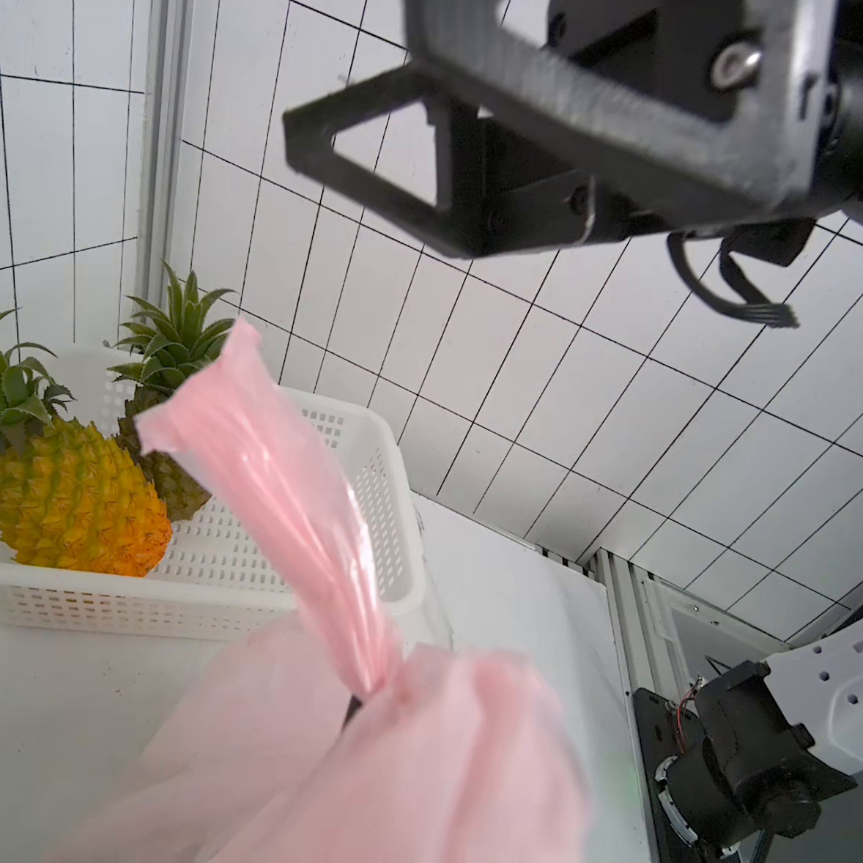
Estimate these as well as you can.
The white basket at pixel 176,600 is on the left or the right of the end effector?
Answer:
left
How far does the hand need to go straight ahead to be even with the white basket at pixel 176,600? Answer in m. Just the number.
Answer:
0.177
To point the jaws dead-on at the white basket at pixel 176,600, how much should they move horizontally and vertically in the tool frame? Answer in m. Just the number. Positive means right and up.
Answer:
[-0.123, -0.154]
